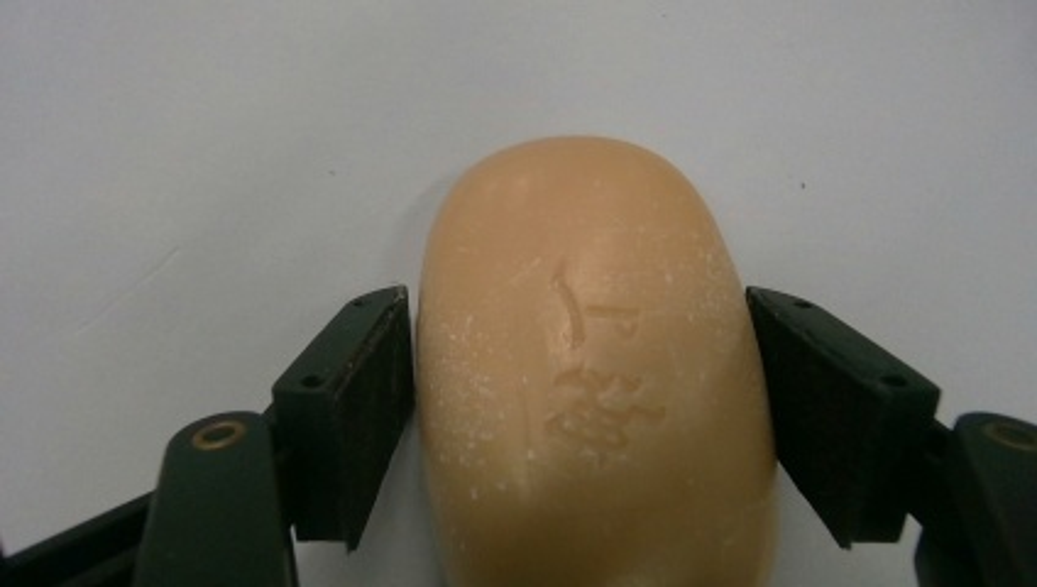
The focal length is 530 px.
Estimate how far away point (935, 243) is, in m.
0.12
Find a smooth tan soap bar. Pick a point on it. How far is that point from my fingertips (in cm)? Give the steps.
Where the fingertips would meet: at (564, 329), depth ≈ 11.4 cm
Smooth tan soap bar: at (595, 421), depth ≈ 6.7 cm
Ahead = object depth − fingertip depth = 6.7 − 11.4 = -4.7 cm
Right of the fingertips ≈ 0.0 cm
Down from the fingertips ≈ 0.9 cm
Distance = √(ahead² + right² + down²) = √((-4.7)² + 0.0² + 0.9²) = 4.8 cm
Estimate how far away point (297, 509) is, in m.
0.07
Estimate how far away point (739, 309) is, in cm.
7.9
